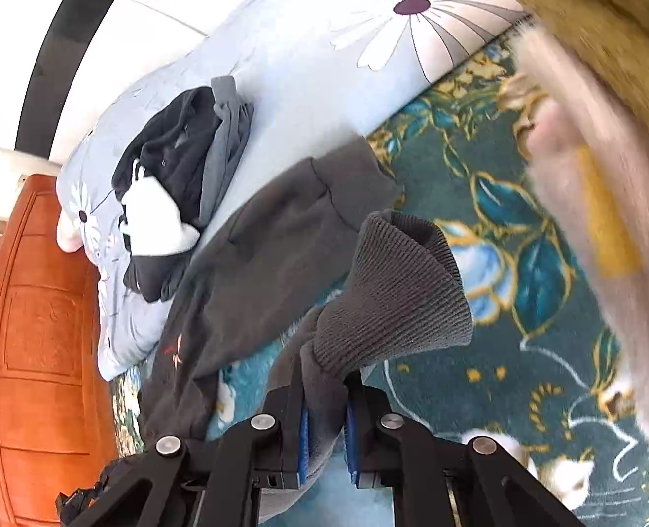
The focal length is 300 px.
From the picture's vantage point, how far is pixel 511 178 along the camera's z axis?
0.188 metres

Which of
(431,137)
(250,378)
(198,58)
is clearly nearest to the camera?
(431,137)

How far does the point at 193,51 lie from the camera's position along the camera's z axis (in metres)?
0.897

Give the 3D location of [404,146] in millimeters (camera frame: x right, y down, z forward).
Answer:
(74, -111, 261)

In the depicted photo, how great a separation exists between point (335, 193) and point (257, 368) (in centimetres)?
22.0

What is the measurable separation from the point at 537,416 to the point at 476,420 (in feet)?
0.147

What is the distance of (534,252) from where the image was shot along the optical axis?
0.169 m

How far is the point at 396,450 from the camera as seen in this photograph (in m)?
0.065

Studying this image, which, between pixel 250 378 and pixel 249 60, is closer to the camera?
pixel 250 378

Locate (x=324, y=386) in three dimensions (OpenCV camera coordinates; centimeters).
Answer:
(0.0, 3.9, 9.0)

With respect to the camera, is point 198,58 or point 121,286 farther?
point 198,58

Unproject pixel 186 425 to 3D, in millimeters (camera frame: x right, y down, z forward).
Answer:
(-218, 252, 390)

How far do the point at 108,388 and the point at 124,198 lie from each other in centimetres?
90.2

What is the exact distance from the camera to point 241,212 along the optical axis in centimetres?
30.9

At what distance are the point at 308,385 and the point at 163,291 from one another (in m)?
0.402

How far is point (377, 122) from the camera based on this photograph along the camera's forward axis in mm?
275

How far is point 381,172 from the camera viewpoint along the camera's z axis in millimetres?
246

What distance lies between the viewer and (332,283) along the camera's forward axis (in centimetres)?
27.9

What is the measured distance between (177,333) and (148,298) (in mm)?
73

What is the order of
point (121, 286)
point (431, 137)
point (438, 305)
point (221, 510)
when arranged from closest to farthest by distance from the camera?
point (221, 510) < point (438, 305) < point (431, 137) < point (121, 286)

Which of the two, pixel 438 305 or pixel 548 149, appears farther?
pixel 548 149

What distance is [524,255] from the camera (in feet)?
0.569

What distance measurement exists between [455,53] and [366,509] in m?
0.422
